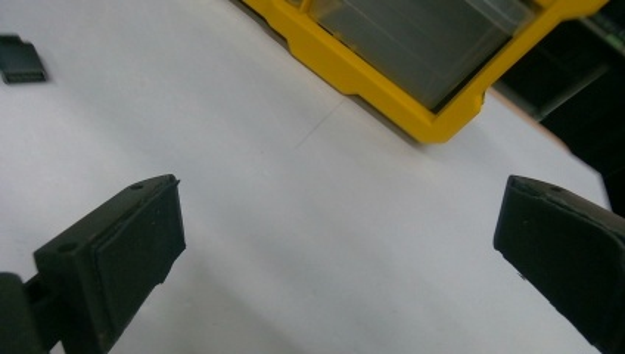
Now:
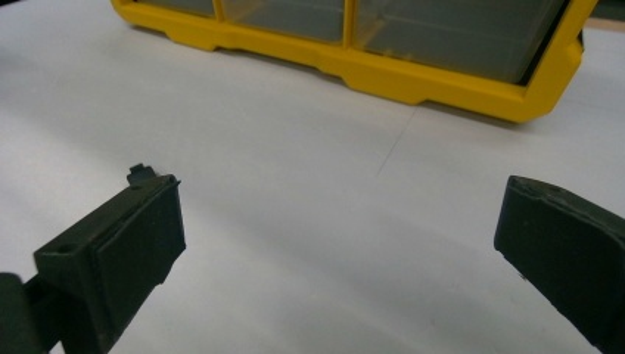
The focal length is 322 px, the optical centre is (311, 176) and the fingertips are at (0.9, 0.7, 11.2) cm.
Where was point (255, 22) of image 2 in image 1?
out of view
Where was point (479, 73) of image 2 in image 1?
[406, 88]
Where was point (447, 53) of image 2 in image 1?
[387, 60]
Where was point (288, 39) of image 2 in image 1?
out of view
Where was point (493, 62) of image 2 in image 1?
[419, 84]
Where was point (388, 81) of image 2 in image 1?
[329, 62]
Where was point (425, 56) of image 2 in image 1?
[367, 53]
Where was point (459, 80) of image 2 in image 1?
[388, 87]
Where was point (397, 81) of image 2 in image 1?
[337, 66]
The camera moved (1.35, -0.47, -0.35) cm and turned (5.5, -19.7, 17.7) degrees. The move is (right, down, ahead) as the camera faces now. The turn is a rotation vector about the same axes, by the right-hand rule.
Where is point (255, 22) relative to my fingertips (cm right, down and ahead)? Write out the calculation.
Match in image 1: out of view, so can't triangulate
Estimated depth ≈ 25.9 cm
Right of the camera = (x − centre x) × depth ÷ focal length = (255 − 311) × 25.9 ÷ 322 = -4.5 cm
Down from the camera = (y − centre y) × depth ÷ focal length = (22 − 176) × 25.9 ÷ 322 = -12.4 cm
Offset = (right, down, depth) − fingertips = (-4.5, -12.4, 25.9) − (0.9, 0.7, 11.2) = (-5.4, -13.1, 14.7) cm
Is that point where the fingertips would close? no
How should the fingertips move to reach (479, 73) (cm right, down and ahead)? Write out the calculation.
Match in image 1: (406, 88)
Lens distortion: small
Without the rotation = (406, 88) rotated by (-5.5, 19.7, -17.7) degrees = (505, 62)
Shift in x = 505 − 479 = 26 px
Pixels from centre = 505 − 311 = 194 px
Depth = (focal length × move right − pixels from centre × move ahead) ÷ shift = (322 × 1.35 − 194 × (-0.35)) ÷ 26 = (434.7 − (-67.9)) ÷ 26 = 502.6 ÷ 26 = 19.3 cm
Right of the camera ≈ 10.2 cm
Down from the camera ≈ -6.3 cm
Offset = (right, down, depth) − fingertips = (10.2, -6.3, 19.3) − (0.9, 0.7, 11.2) = (9.3, -7.0, 8.1) cm
Is that point where the fingertips would close? no
